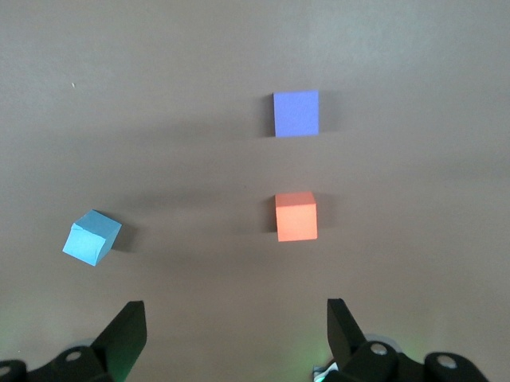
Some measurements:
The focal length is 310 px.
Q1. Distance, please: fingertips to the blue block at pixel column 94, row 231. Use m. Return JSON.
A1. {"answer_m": 0.425}

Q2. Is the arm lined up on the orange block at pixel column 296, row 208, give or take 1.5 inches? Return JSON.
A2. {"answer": false}

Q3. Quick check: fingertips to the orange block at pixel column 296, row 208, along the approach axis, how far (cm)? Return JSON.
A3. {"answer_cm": 31.6}

